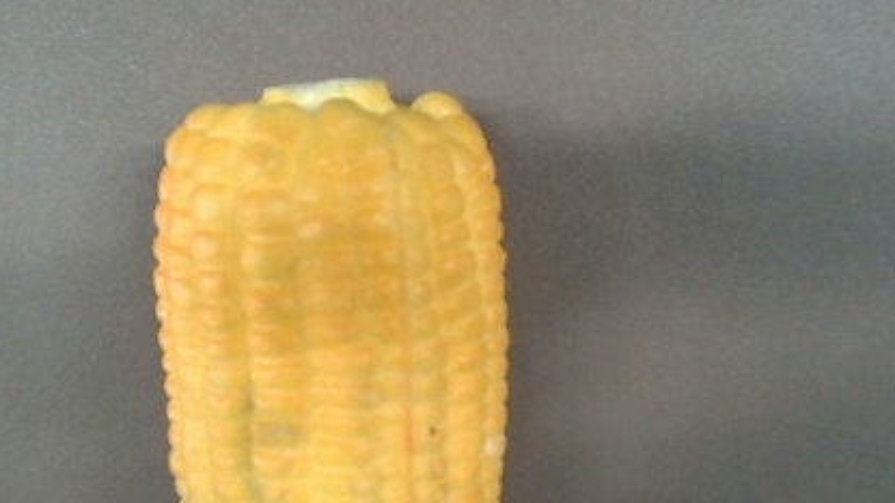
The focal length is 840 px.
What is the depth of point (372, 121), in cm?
11.6
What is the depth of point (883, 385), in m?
0.15
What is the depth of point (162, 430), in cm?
15.2
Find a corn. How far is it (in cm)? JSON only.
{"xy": [331, 255], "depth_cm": 11.0}
